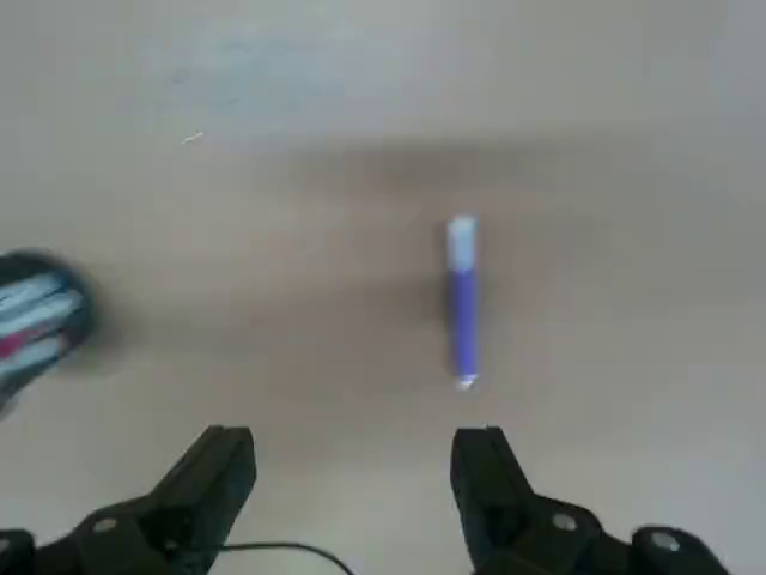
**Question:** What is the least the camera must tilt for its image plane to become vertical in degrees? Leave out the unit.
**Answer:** 68

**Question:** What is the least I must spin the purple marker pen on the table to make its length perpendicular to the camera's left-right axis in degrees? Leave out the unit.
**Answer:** 4

